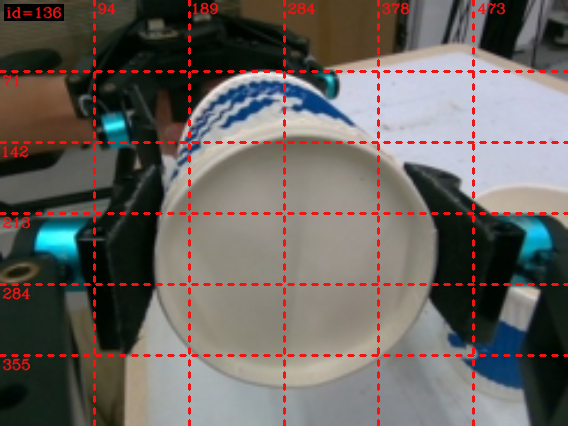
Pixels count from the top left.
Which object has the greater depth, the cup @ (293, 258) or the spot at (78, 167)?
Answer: the spot at (78, 167)
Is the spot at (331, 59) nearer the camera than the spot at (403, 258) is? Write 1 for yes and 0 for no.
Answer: 0
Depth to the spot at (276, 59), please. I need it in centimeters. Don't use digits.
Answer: twenty centimetres
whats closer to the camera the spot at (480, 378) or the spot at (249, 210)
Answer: the spot at (249, 210)
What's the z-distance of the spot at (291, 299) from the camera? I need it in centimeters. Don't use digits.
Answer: eight centimetres
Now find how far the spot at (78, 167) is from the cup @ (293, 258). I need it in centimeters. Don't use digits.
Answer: one hundred eighty-one centimetres
